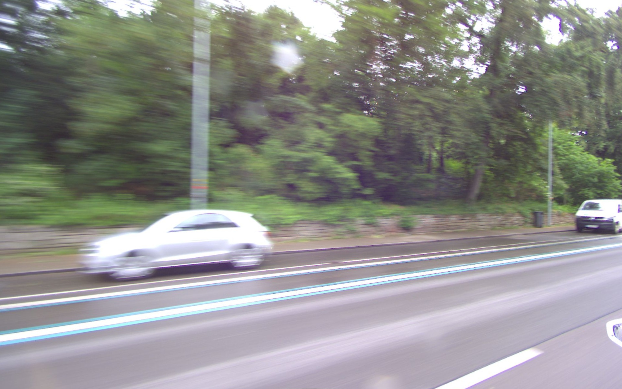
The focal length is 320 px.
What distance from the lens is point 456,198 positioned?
21458mm

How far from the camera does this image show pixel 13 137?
8.72 metres

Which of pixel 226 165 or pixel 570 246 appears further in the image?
pixel 226 165

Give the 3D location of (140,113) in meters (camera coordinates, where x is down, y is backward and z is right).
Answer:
(-2.94, -11.76, -6.36)

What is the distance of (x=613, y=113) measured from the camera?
34612 mm

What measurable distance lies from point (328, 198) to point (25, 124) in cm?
1231

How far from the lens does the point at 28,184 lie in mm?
8830

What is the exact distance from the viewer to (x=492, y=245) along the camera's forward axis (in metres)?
12.1

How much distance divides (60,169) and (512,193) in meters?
30.4

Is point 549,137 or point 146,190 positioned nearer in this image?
point 146,190

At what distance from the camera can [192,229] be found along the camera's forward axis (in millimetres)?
7254

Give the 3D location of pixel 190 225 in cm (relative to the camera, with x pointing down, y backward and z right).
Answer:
(63, -729, -281)

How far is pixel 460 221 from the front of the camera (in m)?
18.1

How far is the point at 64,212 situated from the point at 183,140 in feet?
13.1

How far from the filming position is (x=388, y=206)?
16.4 m

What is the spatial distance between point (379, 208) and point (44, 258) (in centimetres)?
1226

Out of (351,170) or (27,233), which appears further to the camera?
(351,170)

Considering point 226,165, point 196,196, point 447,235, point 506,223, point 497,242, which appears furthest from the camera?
point 506,223

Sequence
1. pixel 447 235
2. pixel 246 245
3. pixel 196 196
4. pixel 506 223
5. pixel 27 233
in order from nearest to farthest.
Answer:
pixel 246 245, pixel 27 233, pixel 196 196, pixel 447 235, pixel 506 223

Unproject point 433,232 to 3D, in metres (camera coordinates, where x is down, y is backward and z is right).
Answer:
(1.72, -15.96, 6.01)

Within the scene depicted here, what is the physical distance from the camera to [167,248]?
22.8 feet

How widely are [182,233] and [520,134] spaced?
2337 centimetres

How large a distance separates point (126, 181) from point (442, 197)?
1792cm
